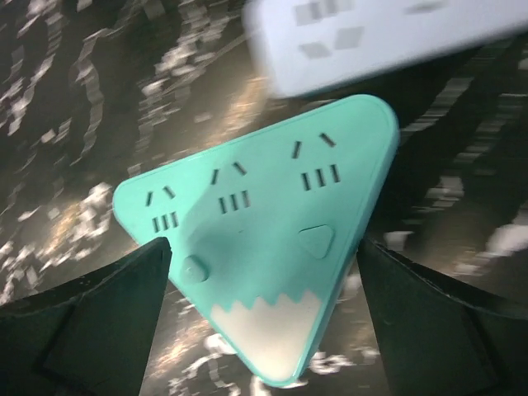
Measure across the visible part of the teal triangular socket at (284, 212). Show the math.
Real size: about 12.7 cm
Endpoints: (189, 299), (394, 115)
Size in pixels = sqrt((394 - 189)^2 + (299 - 115)^2) = 275 px
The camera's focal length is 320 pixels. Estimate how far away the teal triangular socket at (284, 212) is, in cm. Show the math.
Distance from the camera = focal length * real size / size in pixels = 320 * 12.7 / 275 = 14.8 cm
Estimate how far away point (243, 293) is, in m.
0.151
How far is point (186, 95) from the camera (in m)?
0.184
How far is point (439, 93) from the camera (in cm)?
14.3
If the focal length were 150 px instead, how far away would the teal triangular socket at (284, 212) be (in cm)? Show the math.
Distance from the camera = focal length * real size / size in pixels = 150 * 12.7 / 275 = 6.9 cm
